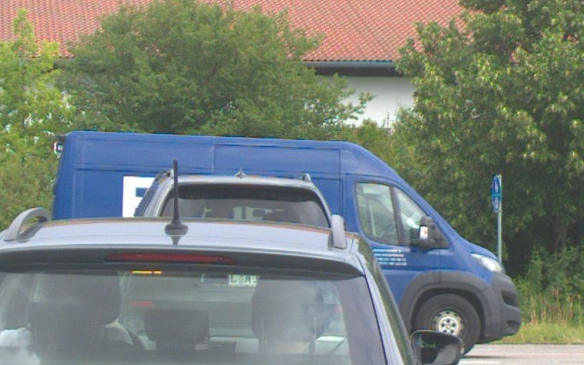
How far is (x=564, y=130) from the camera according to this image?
45.2 m

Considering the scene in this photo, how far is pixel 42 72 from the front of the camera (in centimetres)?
5739

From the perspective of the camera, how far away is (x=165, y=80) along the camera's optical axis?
51.8m

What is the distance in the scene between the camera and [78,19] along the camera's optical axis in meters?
65.8

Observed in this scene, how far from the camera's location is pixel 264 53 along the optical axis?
52.7 metres

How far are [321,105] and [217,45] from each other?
2.56 meters

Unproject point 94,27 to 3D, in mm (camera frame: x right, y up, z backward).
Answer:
(-5140, 4009, -64696)

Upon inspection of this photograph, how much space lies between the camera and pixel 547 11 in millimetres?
47825

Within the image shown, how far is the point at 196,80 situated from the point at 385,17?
16.4 meters

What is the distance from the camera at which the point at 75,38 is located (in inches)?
2280

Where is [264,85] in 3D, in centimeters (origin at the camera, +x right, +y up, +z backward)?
(-58, 206, -5282)

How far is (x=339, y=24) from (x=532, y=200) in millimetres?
20563

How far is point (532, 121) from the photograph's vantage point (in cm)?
4554

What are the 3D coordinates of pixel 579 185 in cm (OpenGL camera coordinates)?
(532, -4, -4614)

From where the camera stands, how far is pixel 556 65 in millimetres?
45057
